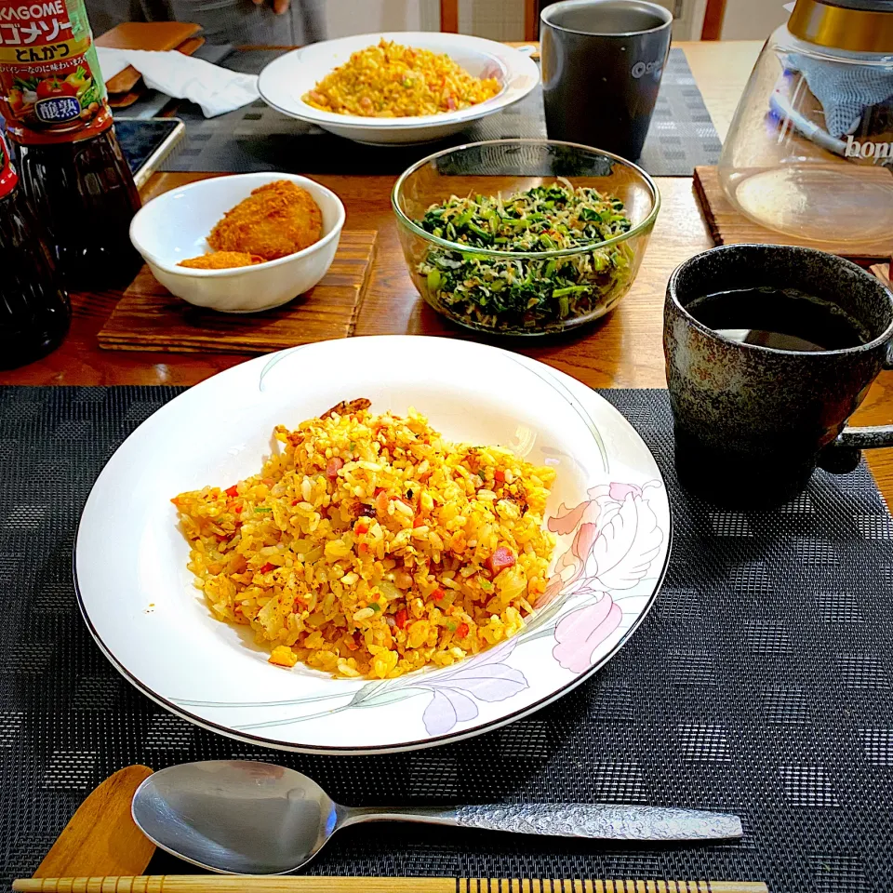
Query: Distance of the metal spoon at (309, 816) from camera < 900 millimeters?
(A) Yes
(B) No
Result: A
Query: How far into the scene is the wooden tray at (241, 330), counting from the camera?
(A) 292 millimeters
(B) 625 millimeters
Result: B
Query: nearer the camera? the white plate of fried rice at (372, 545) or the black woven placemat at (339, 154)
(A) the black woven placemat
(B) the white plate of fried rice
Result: B
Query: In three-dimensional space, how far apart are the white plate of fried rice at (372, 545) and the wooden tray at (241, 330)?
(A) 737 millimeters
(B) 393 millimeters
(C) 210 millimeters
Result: C
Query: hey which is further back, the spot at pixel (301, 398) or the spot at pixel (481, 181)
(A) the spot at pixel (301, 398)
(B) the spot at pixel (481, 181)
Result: B
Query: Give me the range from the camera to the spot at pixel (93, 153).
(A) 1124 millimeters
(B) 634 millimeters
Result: B
